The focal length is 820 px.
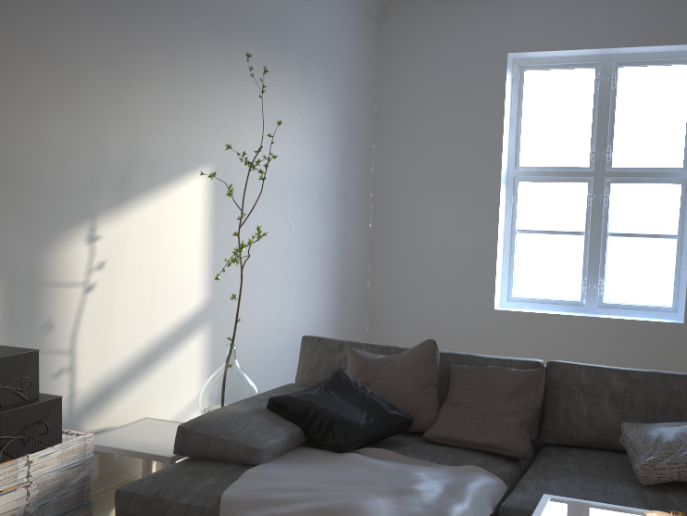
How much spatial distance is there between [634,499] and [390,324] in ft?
11.4

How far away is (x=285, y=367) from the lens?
479 centimetres

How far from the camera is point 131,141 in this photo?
3.39 m

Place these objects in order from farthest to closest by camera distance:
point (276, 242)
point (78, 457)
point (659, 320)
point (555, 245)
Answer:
point (555, 245) → point (659, 320) → point (276, 242) → point (78, 457)

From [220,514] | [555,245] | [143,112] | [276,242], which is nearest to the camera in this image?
[220,514]

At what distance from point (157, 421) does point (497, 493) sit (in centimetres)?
149

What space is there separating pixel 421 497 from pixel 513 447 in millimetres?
650

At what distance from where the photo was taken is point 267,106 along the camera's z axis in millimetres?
4437

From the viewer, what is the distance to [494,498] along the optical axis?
258 cm

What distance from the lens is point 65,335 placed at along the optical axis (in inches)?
120

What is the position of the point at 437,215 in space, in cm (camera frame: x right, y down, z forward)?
(65, -29, 575)

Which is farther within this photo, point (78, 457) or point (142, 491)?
point (78, 457)

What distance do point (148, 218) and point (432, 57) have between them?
2.91 meters

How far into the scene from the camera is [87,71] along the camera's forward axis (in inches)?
123

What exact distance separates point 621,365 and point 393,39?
271 cm

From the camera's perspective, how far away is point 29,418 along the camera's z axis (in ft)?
8.39

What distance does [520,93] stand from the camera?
5728mm

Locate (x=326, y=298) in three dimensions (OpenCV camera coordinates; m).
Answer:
(-0.11, 0.26, 5.29)

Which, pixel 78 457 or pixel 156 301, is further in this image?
pixel 156 301

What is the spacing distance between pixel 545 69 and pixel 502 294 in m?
1.56

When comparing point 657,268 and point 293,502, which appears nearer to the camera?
point 293,502

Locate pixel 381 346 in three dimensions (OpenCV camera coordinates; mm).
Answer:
(166, 382, 3542)

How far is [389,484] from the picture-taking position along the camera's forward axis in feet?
8.29
